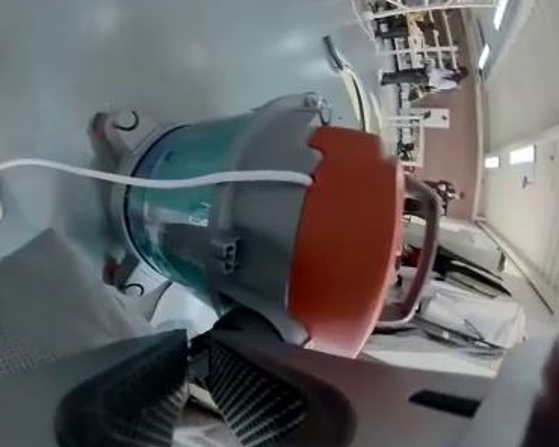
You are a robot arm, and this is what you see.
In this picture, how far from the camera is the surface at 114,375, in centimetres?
4.8 cm
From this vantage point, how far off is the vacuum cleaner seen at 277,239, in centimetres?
16.8 cm
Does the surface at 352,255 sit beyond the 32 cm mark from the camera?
no
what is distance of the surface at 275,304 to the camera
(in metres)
0.173 m
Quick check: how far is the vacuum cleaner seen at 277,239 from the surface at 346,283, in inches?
2.2 in
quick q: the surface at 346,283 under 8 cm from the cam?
no
